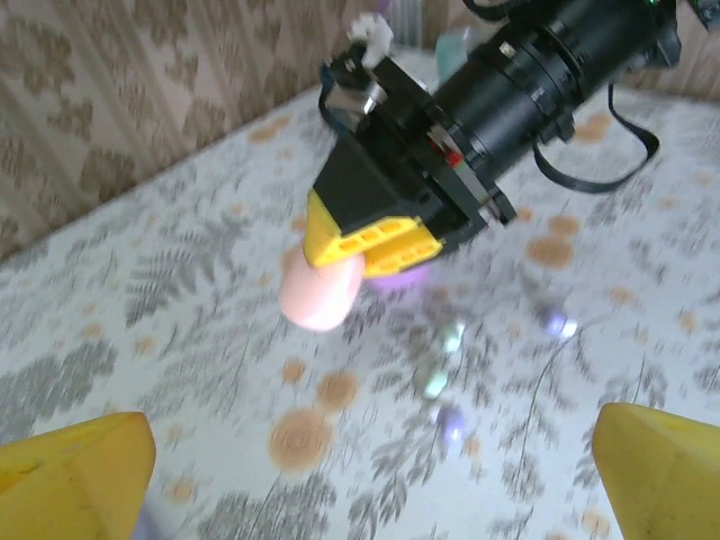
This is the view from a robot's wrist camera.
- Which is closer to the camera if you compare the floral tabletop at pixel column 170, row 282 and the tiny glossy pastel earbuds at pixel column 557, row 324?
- That's the tiny glossy pastel earbuds.
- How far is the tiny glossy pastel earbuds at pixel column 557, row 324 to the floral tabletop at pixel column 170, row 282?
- Somewhere around 13.2 inches.
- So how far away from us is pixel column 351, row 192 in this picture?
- 8.4 inches.
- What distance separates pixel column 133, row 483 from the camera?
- Roughly 3.5 inches from the viewpoint.
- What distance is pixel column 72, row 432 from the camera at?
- 3.2 inches from the camera.
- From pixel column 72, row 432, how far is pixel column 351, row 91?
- Close to 9.0 inches.
